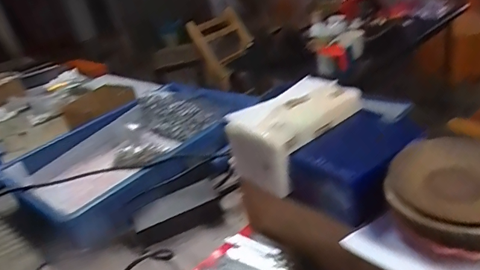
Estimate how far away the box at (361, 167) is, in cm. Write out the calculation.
Edge pixels: (408, 115), (351, 226)
Real size ≈ 14.6 cm
Size in the image = √((408 - 351)² + (226 - 115)²) = 125 px
Focal length ≈ 420 px
Depth = focal length × real size / size in the image = 420 × 14.6 / 125 = 49.1 cm
